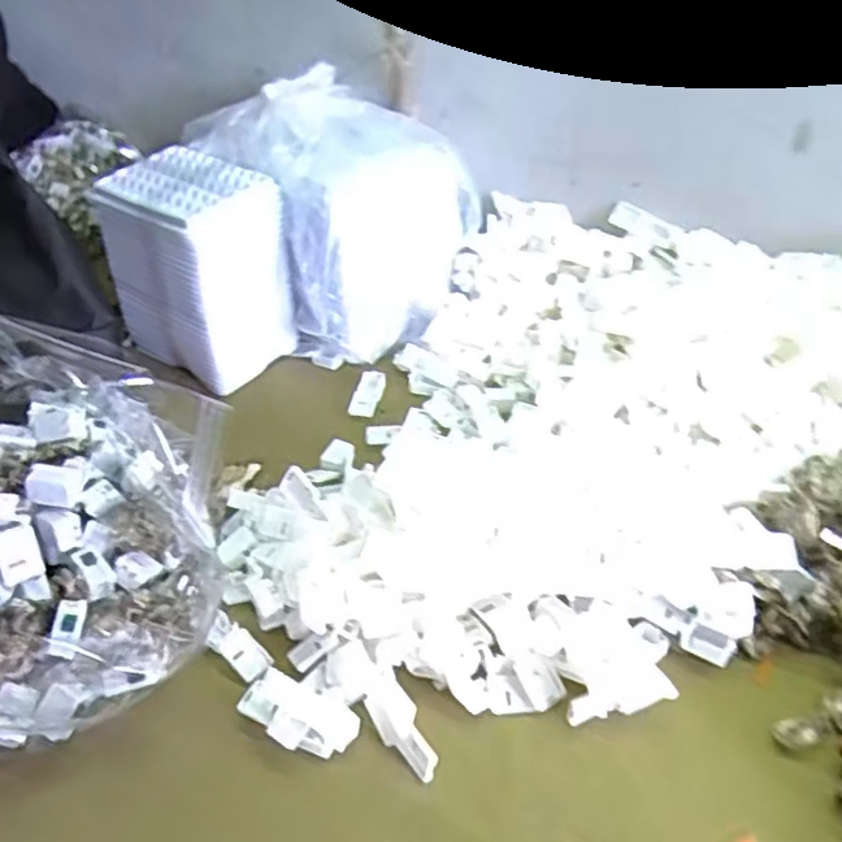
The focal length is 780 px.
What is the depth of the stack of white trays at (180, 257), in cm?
65.4
